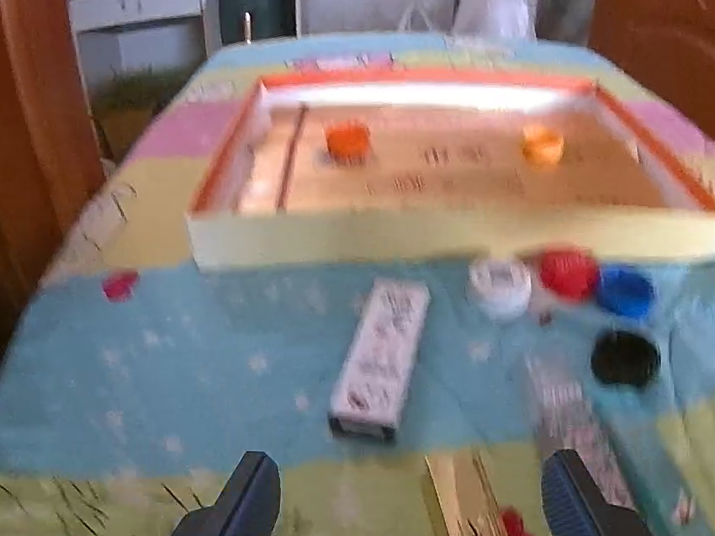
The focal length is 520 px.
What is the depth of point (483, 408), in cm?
19.8
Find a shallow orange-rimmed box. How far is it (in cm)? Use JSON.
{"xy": [444, 183], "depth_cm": 31.2}
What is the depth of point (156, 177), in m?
0.314
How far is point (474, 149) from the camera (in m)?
0.342
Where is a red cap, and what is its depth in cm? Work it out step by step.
Position in the image: (570, 271)
Edge pixels: (539, 266), (597, 280)
Apparent size = √((597 - 539)² + (280 - 266)²) = 60 px
Physical size ≈ 3.0 cm
Depth = focal length · physical size / apparent size = 520 · 3.0 / 60 = 26.0 cm
